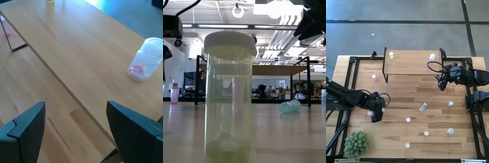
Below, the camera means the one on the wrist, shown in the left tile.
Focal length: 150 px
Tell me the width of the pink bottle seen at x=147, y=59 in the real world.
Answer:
Around 3.4 centimetres across.
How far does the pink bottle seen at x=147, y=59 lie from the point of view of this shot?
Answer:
Roughly 20.1 centimetres from the viewpoint.
